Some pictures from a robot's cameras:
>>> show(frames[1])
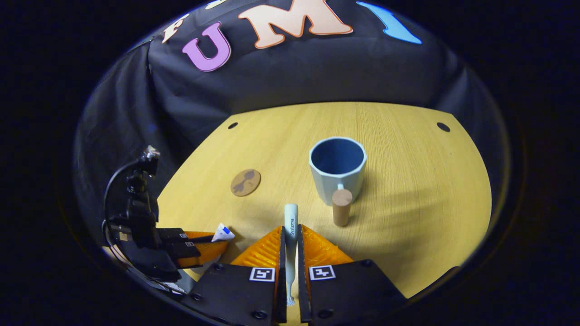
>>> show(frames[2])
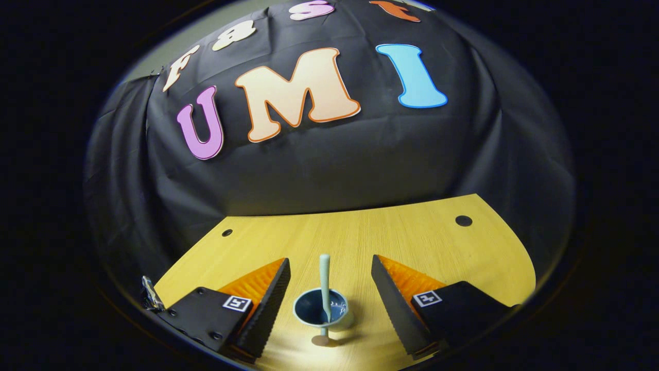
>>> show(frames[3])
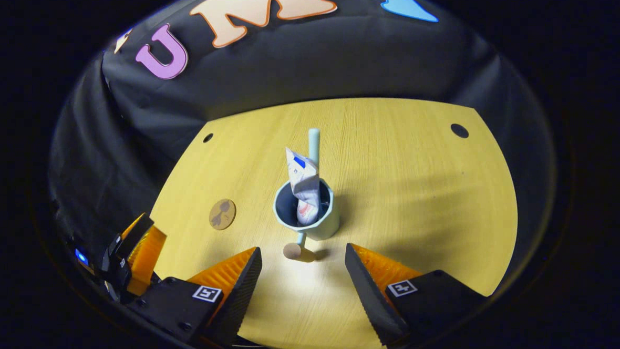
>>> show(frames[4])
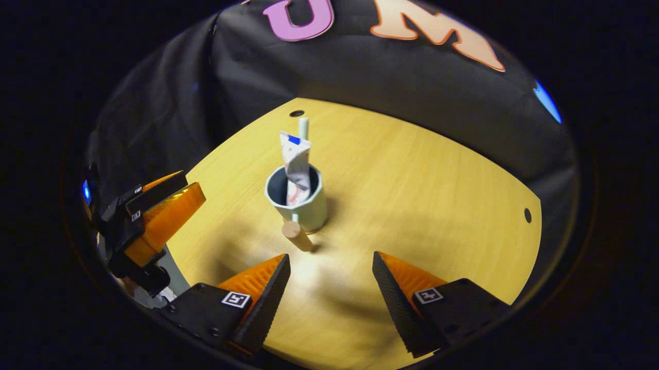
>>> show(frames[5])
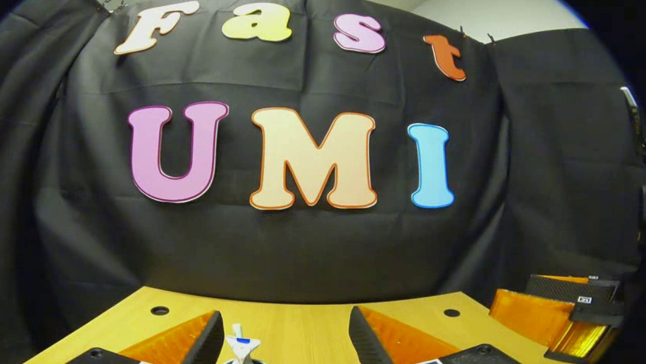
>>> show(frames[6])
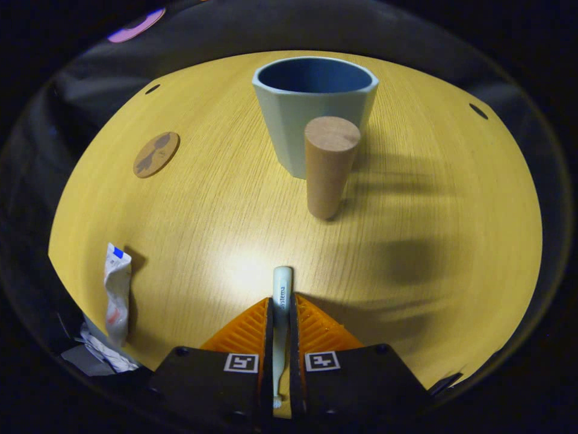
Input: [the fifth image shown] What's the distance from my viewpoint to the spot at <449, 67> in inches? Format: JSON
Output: {"result_in": 32.5}
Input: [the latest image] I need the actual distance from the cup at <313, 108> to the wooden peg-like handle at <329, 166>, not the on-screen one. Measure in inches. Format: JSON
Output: {"result_in": 1.5}
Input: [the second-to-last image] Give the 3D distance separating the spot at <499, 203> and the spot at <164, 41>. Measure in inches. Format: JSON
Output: {"result_in": 53.2}
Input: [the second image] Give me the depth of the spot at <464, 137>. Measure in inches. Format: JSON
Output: {"result_in": 15.7}
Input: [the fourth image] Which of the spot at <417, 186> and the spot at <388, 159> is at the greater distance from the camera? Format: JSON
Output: {"result": "spot at <388, 159>"}
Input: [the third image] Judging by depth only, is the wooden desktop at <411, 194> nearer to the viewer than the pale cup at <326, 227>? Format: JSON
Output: {"result": false}
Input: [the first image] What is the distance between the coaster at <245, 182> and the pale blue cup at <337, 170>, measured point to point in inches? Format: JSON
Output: {"result_in": 8.3}
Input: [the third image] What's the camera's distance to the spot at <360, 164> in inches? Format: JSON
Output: {"result_in": 13.3}
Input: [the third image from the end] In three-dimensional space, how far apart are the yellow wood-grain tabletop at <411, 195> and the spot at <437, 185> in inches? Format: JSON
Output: {"result_in": 3.7}
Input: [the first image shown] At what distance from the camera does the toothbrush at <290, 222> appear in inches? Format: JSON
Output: {"result_in": 5.3}
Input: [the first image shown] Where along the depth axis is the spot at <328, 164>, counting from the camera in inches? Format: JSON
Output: {"result_in": 9.3}
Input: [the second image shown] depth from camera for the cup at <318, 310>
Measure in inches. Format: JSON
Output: {"result_in": 8.1}
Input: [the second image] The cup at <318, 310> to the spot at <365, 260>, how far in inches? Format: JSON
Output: {"result_in": 6.9}
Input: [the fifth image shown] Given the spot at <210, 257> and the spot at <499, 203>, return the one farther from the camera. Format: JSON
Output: {"result": "spot at <499, 203>"}
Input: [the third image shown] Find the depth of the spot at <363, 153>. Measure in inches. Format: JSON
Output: {"result_in": 13.9}
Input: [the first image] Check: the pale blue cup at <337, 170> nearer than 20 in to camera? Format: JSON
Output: {"result": true}
